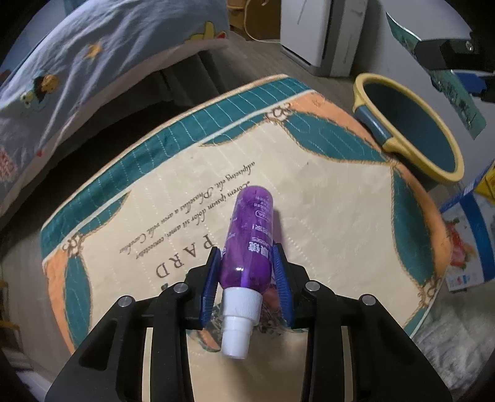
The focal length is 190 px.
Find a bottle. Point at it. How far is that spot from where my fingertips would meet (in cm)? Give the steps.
Where the fingertips would meet: pixel (247, 254), depth ≈ 13.1 cm
Bottle: pixel (246, 258), depth ≈ 10.0 cm
Ahead = object depth - fingertip depth = 10.0 - 13.1 = -3.1 cm
Right of the fingertips ≈ 0.0 cm
Down from the fingertips ≈ -0.5 cm
Straight-line distance = √(ahead² + right² + down²) = √((-3.1)² + 0.0² + (-0.5)²) = 3.1 cm
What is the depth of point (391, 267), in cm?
14.3
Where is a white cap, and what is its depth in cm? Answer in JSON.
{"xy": [241, 303], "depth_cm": 8.7}
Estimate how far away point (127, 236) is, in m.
0.168
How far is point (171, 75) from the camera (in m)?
0.323
